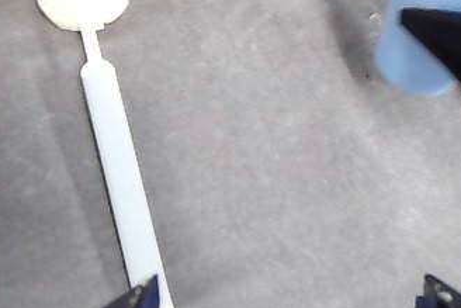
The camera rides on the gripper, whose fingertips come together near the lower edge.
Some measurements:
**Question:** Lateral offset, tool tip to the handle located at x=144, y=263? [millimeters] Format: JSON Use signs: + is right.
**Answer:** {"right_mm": -78}

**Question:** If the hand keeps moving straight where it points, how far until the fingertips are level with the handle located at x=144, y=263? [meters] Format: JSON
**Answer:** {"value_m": 0.187}

